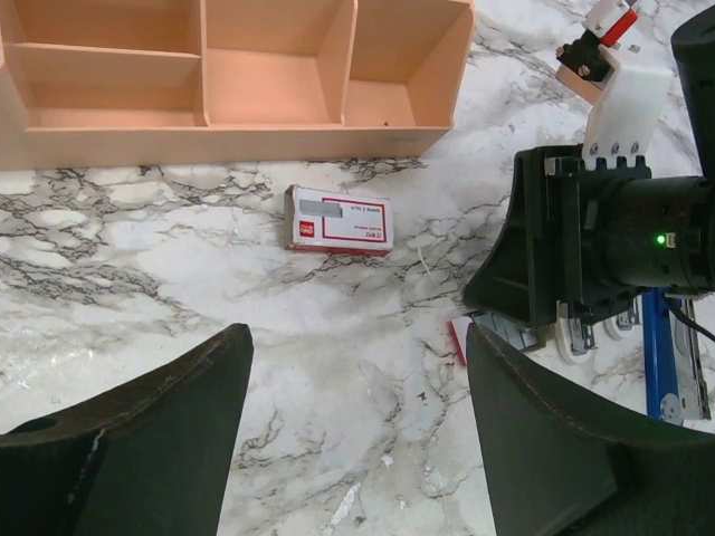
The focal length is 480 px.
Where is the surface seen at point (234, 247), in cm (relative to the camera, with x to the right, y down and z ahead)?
(-7.3, -1.2, 29.3)

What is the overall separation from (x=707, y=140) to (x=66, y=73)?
28.3cm

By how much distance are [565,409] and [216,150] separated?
25.4 centimetres

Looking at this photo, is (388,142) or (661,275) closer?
(661,275)

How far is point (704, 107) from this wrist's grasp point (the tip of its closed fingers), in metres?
0.152

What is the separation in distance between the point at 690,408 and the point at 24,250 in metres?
0.485

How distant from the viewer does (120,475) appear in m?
0.073

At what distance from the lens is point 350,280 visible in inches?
12.50

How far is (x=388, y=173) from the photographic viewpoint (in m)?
0.350

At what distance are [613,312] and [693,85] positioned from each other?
0.140 m

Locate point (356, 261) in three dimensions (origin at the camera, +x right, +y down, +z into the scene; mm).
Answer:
(0, -4, 323)

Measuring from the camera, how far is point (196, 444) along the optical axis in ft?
0.336

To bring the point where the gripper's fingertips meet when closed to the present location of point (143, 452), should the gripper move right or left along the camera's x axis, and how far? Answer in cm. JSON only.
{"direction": "left", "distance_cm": 3.5}

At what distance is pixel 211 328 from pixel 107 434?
0.212m

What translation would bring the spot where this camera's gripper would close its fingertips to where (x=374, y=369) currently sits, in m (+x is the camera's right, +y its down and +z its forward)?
(0.011, 0.044, 0.160)

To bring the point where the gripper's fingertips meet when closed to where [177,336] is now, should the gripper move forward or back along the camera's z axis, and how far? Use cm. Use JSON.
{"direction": "forward", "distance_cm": 12.0}

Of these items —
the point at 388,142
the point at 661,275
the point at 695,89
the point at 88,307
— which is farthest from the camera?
the point at 388,142

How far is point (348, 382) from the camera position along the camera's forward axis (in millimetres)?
300

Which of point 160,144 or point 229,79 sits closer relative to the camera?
point 160,144

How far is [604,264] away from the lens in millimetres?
249

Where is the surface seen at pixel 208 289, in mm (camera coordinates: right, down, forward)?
(-85, 13, 281)

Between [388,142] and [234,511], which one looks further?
[388,142]

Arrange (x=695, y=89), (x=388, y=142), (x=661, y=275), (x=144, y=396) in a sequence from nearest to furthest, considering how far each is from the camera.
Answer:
(x=144, y=396) → (x=695, y=89) → (x=661, y=275) → (x=388, y=142)

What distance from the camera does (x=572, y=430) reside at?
6.8 cm

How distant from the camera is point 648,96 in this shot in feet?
0.796

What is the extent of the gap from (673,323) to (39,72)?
0.478 meters

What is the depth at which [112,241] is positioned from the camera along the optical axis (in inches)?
10.57
